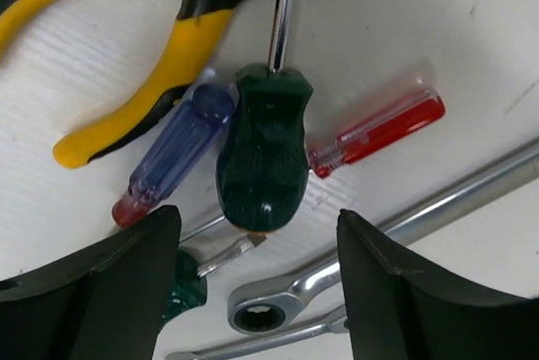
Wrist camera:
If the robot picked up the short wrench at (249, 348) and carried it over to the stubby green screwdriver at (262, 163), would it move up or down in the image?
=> Up.
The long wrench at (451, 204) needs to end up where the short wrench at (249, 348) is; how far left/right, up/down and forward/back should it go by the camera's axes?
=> Left by 0.10 metres, then down by 0.09 metres, then forward by 0.06 metres.
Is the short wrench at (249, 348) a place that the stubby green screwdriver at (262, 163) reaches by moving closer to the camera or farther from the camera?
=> Farther.
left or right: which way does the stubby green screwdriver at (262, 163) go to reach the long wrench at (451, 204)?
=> Right.
